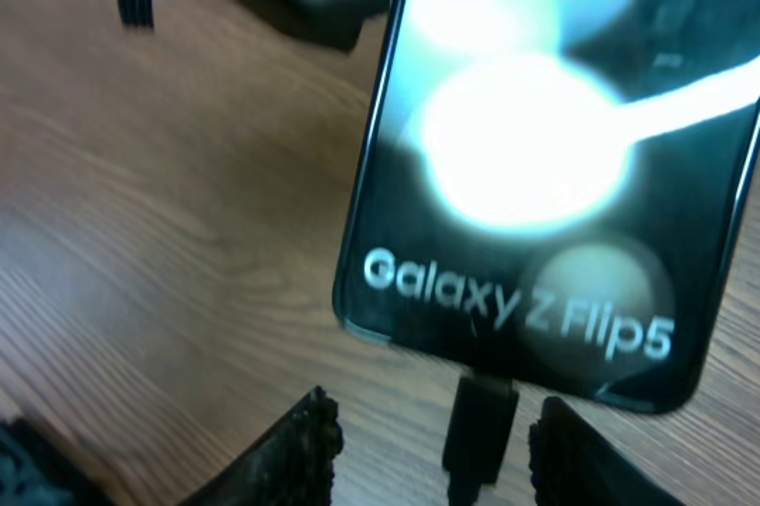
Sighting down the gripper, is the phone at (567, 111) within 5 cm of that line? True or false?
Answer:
false
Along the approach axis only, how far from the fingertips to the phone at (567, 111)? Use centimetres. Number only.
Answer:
1.2
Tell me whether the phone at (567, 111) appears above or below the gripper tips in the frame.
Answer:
above
